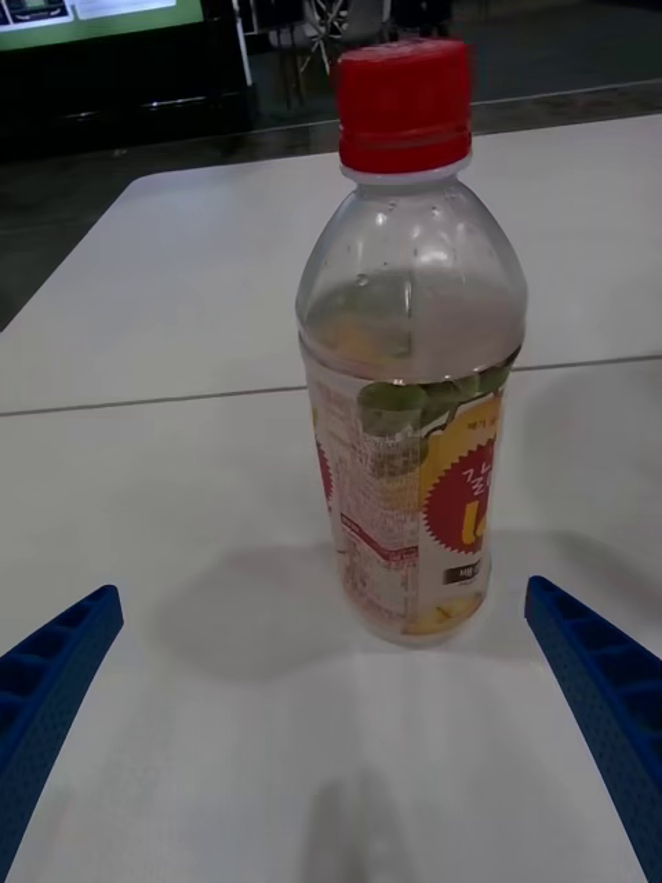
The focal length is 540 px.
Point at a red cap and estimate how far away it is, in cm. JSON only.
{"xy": [406, 108], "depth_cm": 11.8}
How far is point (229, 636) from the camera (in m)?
0.249
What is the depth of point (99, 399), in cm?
40.2
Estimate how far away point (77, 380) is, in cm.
42.5
